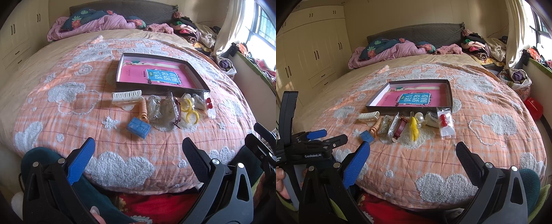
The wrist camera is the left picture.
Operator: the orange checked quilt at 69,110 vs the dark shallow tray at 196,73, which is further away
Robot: The dark shallow tray.
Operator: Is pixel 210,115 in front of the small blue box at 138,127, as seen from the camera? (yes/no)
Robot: No.
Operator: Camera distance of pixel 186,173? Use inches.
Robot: Approx. 7.6 in.
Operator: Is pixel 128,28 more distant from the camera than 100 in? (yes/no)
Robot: No.
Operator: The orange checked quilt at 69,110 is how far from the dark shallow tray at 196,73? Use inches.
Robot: Approx. 18.3 in.
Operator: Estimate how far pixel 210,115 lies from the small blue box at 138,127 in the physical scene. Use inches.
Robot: Approx. 8.7 in.
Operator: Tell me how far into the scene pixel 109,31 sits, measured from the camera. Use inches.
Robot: Approx. 40.8 in.
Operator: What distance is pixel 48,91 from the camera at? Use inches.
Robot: Approx. 10.6 in.
